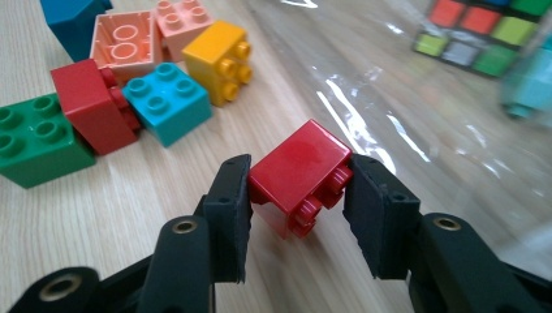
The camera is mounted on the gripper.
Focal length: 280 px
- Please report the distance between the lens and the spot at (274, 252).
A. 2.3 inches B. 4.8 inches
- B
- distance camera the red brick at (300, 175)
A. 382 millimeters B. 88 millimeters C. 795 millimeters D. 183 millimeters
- B
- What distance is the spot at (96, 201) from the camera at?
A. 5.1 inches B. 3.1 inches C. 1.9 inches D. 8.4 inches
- A
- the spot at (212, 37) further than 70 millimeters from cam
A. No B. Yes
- B
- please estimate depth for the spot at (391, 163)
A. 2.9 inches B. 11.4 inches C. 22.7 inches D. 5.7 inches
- D
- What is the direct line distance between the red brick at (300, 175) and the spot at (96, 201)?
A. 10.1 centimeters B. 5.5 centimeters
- A
